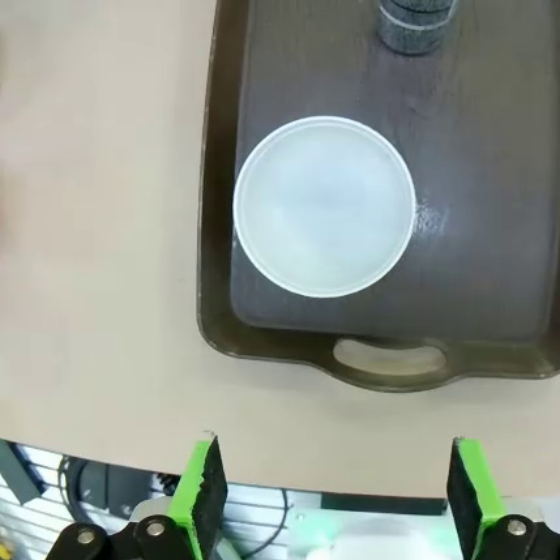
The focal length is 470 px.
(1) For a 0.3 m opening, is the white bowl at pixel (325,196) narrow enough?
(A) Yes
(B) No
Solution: (A) Yes
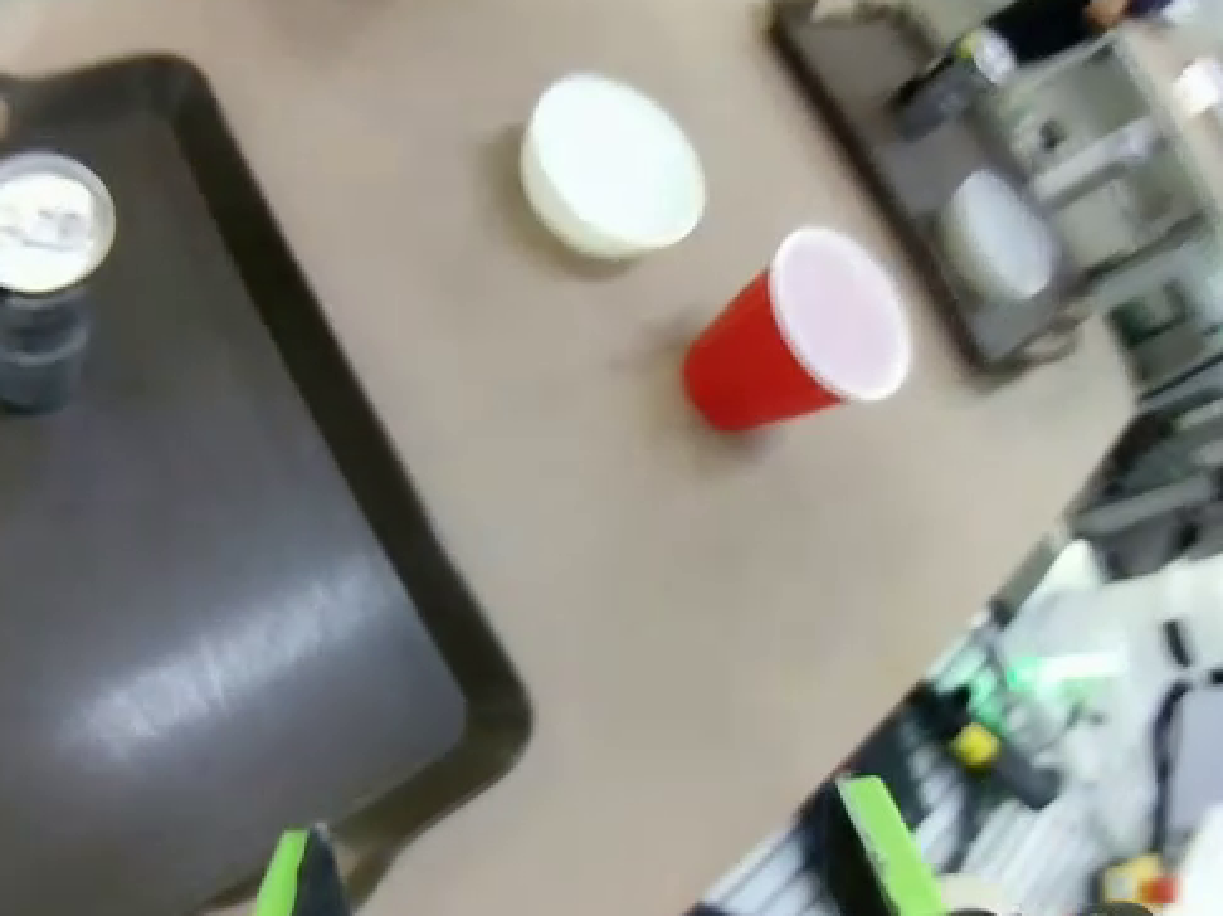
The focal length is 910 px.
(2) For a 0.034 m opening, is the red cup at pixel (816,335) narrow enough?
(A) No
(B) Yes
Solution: (A) No
